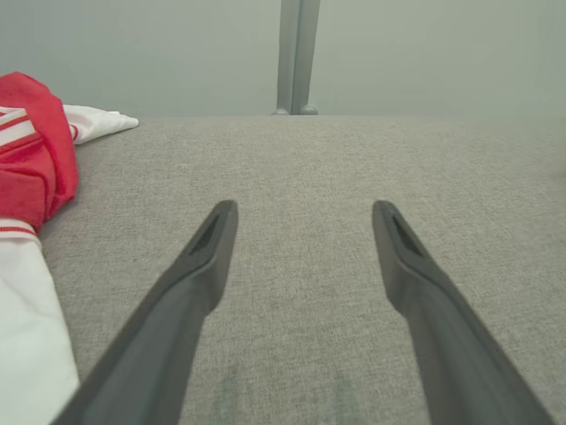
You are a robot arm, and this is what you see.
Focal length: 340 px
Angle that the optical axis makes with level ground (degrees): 42 deg
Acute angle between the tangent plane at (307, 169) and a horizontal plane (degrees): 0 deg
